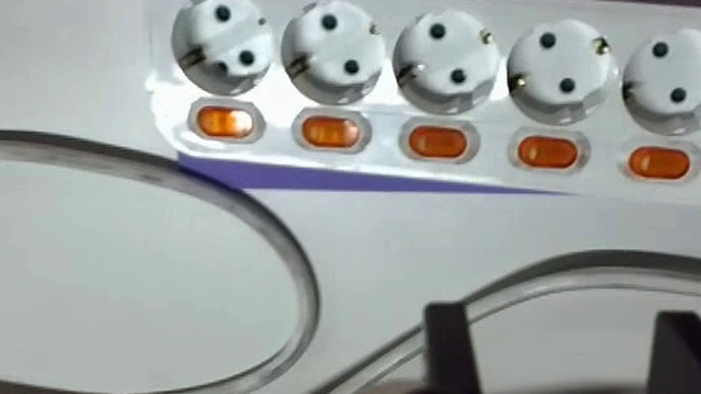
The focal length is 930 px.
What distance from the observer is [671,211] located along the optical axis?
0.393 meters

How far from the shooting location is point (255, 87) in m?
0.362

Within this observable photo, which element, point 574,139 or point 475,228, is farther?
point 475,228

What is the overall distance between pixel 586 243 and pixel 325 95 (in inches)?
5.22

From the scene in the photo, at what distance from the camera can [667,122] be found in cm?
35.2

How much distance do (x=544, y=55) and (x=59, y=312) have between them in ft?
0.860

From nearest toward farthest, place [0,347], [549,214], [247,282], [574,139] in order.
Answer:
[574,139]
[549,214]
[247,282]
[0,347]

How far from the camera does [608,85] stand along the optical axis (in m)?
0.343

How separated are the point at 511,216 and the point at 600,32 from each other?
10.0cm

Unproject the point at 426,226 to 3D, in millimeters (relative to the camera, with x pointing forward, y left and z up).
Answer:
(413, -34, -13)

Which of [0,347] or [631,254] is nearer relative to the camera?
[631,254]

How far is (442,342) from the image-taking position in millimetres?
150

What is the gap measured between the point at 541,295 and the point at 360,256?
0.083 metres

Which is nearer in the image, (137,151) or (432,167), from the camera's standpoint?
(432,167)

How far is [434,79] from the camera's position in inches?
14.41

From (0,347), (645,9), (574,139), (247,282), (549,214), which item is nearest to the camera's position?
(645,9)

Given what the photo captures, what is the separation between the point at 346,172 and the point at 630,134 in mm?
125

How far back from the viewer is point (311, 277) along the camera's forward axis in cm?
42.7

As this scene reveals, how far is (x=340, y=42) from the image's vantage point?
368 millimetres

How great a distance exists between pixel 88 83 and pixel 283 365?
15.4 cm

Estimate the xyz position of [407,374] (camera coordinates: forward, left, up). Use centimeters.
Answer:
(43.6, -2.7, -8.4)

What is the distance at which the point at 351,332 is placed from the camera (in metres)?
0.437

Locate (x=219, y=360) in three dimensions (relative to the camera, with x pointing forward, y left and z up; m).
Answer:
(0.452, 0.064, -0.080)
